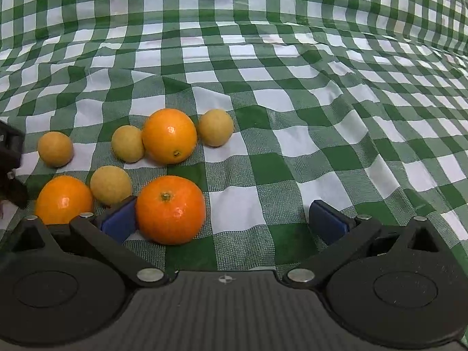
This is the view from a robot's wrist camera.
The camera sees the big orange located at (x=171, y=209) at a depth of 11.9 cm.
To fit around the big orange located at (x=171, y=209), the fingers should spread 3.6 cm.
